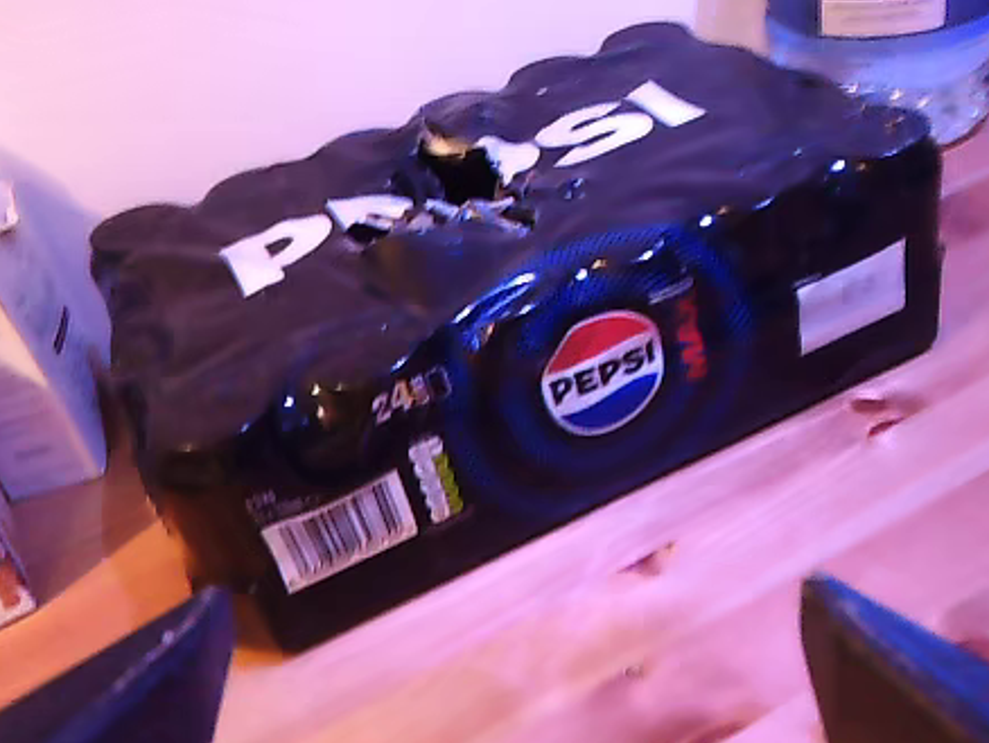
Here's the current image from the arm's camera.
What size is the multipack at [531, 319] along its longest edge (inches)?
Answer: I'd put the multipack at [531, 319] at 14.8 inches.
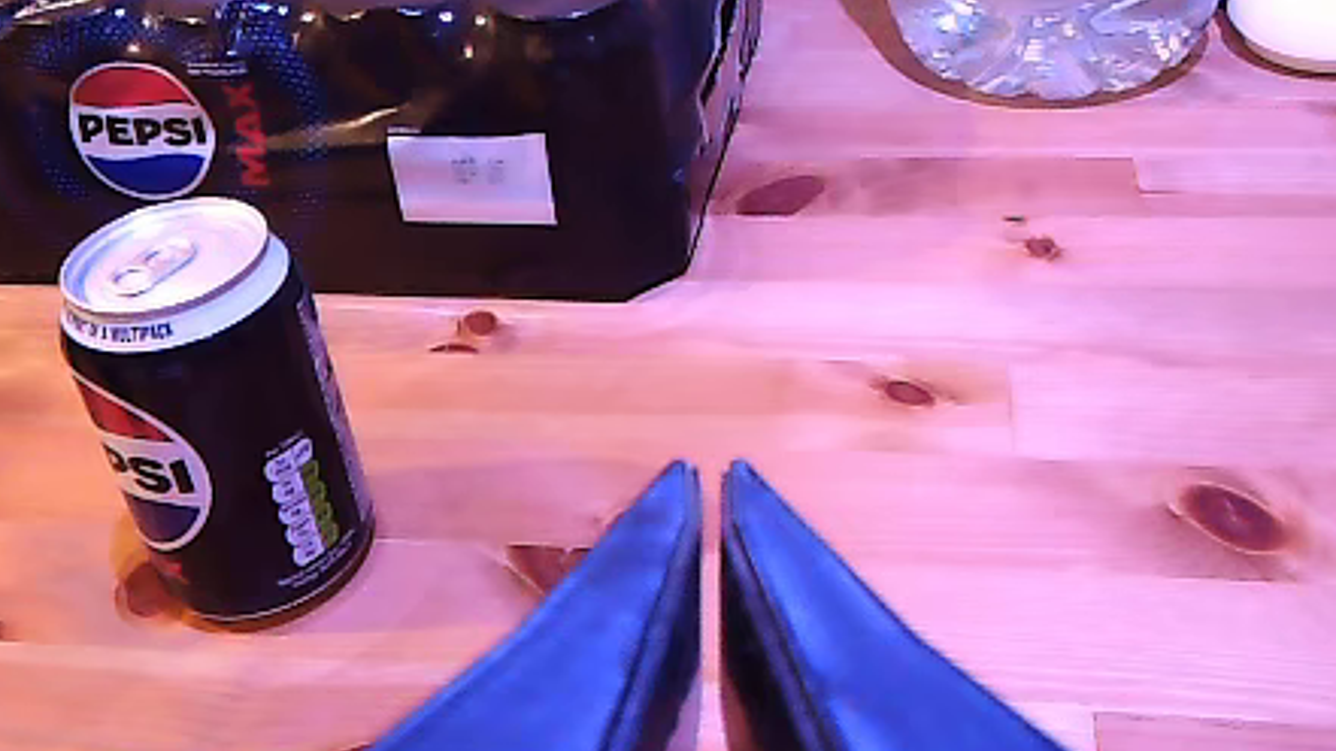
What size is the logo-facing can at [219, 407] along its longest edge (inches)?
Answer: I'd put the logo-facing can at [219, 407] at 4.9 inches.
